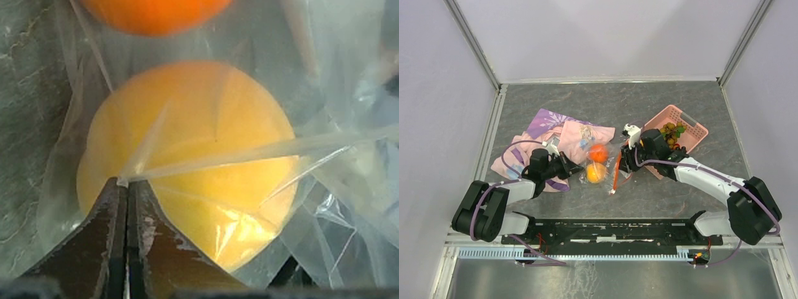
Pixel (293, 8) has a depth from the camera of 236 millimetres.
Pixel (17, 241) has a depth from the camera of 174 millimetres.
The yellow-orange fruit at (186, 147) has a depth from the camera of 152 millimetres.
